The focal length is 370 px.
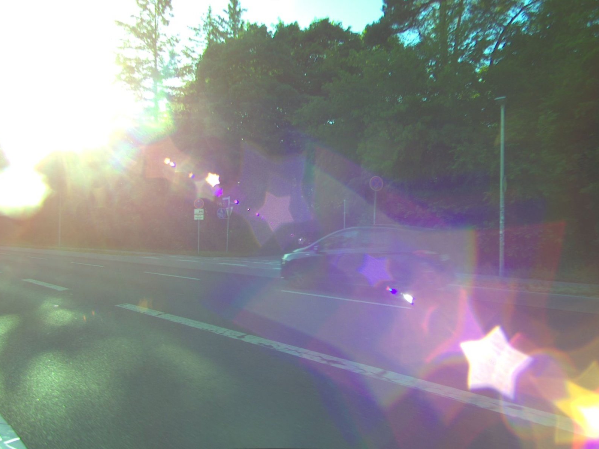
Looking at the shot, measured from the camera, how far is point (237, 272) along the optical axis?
12.4 m

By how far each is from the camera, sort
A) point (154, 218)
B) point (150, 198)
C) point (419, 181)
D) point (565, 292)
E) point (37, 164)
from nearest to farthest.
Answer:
1. point (565, 292)
2. point (419, 181)
3. point (154, 218)
4. point (150, 198)
5. point (37, 164)

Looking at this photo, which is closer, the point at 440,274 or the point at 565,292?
the point at 440,274

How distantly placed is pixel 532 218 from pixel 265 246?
1588 cm

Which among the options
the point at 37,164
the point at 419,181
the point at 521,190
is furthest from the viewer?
the point at 37,164

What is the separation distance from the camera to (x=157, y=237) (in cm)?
2730

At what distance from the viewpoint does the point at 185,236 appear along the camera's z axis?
25.5 meters

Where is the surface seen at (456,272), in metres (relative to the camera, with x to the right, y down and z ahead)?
(2.68, 0.80, 6.60)

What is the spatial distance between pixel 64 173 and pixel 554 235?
41.8 metres

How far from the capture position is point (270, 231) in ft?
84.7

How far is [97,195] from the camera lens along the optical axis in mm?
35295

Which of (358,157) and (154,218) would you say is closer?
(358,157)

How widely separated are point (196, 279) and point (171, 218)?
17.3m

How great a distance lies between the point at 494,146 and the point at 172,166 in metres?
19.3

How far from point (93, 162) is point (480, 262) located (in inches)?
1351

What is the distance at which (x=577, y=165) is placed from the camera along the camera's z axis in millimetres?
12443

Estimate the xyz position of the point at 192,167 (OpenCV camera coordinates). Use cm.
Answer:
(-749, -383, 2558)

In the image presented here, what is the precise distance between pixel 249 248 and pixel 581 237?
17402mm

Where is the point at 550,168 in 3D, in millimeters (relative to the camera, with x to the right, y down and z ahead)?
(8580, -1848, 13350)

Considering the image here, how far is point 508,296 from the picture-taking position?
20.7 feet

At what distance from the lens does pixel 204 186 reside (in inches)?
938

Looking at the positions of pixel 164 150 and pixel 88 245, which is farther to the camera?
pixel 88 245

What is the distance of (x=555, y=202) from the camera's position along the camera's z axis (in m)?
12.8
